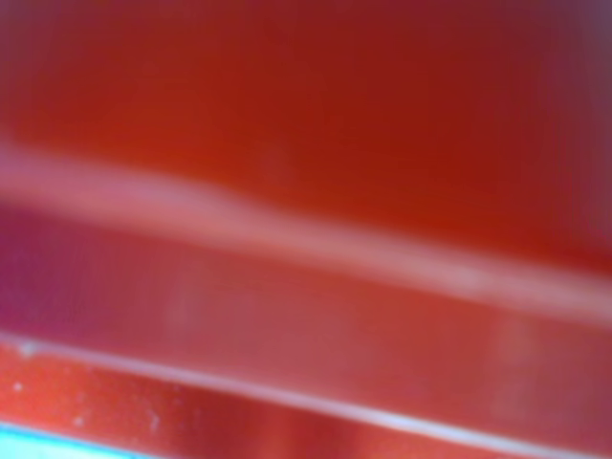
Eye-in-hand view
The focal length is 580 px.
[INFO] the spot at (x=90, y=418) camera range (cm): 7.6
[INFO] estimated 3D distance, the spot at (x=73, y=394) to the spot at (x=31, y=387) (cm): 0.6
[INFO] range to the spot at (x=111, y=416) (cm): 7.6
[INFO] Euclidean distance the spot at (x=92, y=432) to the spot at (x=111, y=416) (cm): 0.3
[INFO] lens-to-spot at (x=31, y=387) distance (cm): 7.6
[INFO] the spot at (x=107, y=433) depth (cm): 7.7
[INFO] camera range to the spot at (x=92, y=432) (cm): 7.6
[INFO] the spot at (x=73, y=394) camera depth (cm): 7.6
